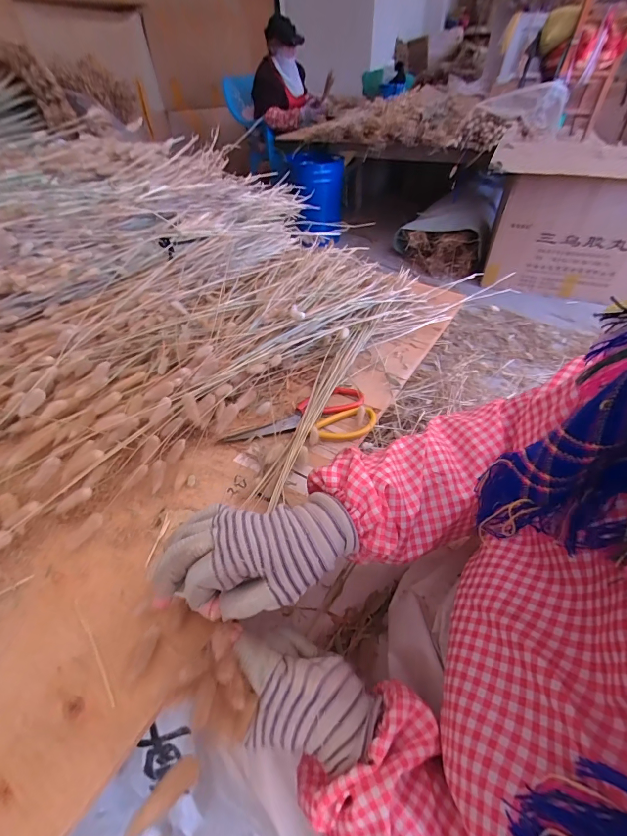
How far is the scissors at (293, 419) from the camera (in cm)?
47.5
